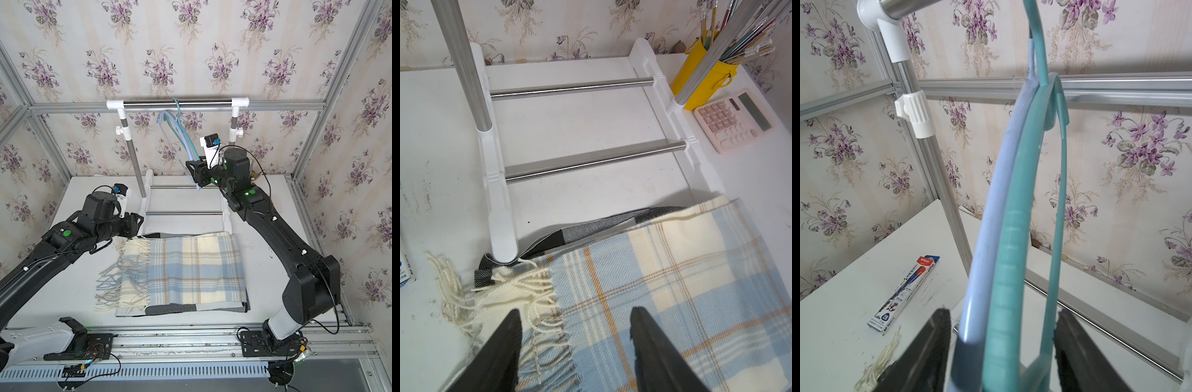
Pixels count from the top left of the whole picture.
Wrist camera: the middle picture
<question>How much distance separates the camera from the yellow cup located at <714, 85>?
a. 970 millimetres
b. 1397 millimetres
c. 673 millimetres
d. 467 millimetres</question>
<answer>d</answer>
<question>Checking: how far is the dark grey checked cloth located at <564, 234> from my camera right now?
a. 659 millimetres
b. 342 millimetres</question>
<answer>b</answer>
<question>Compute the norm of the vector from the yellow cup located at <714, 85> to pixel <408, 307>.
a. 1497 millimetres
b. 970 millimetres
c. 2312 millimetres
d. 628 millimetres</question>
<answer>d</answer>
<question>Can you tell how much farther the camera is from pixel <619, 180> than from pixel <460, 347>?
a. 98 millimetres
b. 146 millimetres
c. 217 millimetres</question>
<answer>b</answer>
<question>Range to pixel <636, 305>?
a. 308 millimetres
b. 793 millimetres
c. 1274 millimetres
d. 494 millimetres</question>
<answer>a</answer>
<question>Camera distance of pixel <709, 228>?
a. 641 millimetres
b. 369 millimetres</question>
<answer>b</answer>
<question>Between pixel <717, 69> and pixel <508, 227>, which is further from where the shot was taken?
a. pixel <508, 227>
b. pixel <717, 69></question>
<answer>b</answer>
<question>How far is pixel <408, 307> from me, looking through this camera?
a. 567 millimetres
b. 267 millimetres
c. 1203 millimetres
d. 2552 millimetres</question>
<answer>b</answer>
